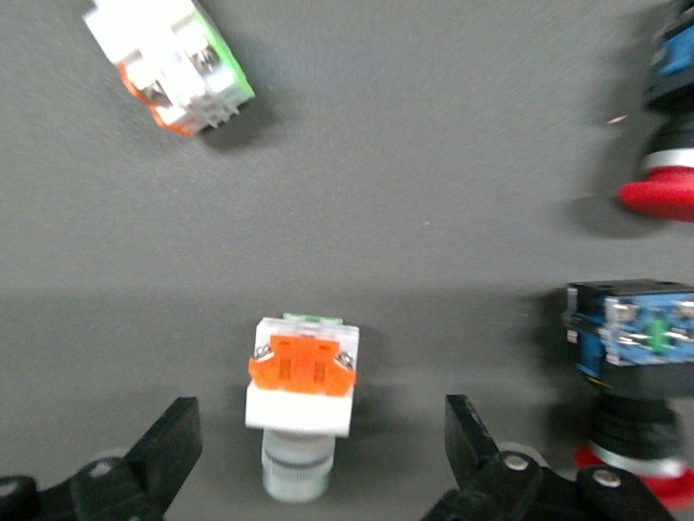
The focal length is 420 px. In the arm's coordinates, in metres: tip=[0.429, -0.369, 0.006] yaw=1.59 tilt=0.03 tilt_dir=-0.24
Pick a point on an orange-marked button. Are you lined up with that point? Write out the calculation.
Orange-marked button: at (301, 401)
Where the gripper would land: (323, 424)
Error right in the picture ~ -0.006 m
Error up in the picture ~ 0.017 m
Picture right, in the arm's axes = (cos(yaw), sin(yaw)) = (cos(1.59), sin(1.59)) = (-0.019, 1.000)
Picture up, in the arm's axes = (-sin(yaw), cos(yaw)) = (-1.000, -0.019)
Move = error right * picture right + error up * picture up = -0.006 * (-0.019, 1.000) + 0.017 * (-1.000, -0.019) = (-0.017, -0.006) m
Goal = tip + move = (0.429, -0.369) + (-0.017, -0.006) = (0.412, -0.375) m
Length of the move = sqrt((-0.017)**2 + (-0.006)**2) = 0.018 m
Lined up (within 0.02 m)? 0.018 < 0.02, so yes
